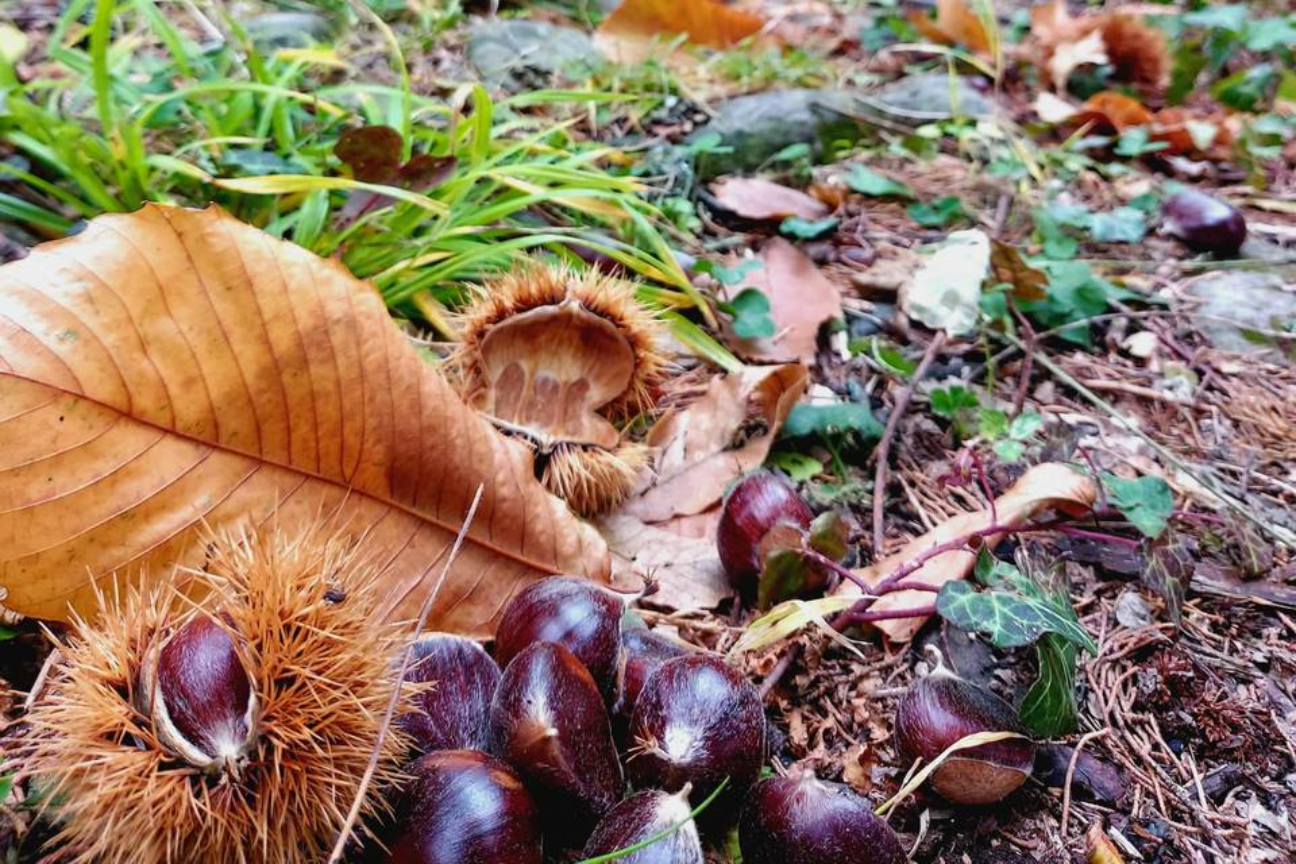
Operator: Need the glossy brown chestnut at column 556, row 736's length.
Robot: 3.4 cm.
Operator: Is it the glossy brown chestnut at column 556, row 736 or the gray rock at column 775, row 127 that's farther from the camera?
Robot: The gray rock.
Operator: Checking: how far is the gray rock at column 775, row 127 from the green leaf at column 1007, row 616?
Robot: 29.3 cm.
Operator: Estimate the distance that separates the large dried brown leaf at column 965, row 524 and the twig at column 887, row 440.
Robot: 4.1 cm.
